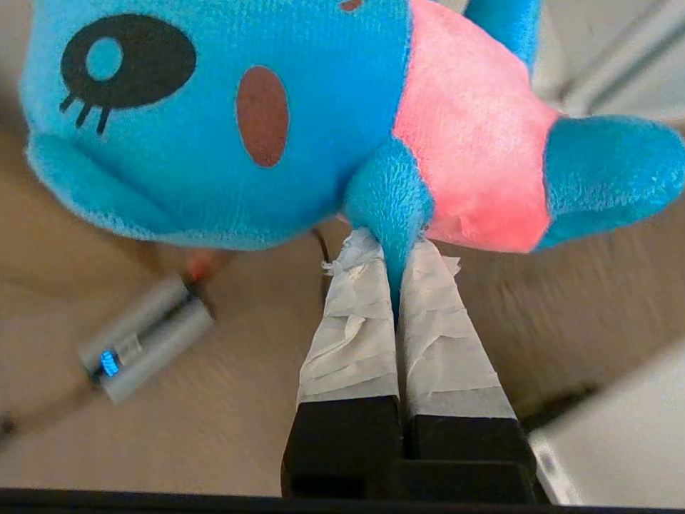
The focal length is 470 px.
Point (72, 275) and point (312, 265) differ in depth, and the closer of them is point (72, 275).
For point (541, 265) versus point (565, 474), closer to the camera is point (565, 474).
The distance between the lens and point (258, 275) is 35.1 inches.
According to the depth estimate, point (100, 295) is 33.5 inches from the camera.
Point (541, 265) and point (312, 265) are 18.8 inches apart.
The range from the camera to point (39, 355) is 32.1 inches.
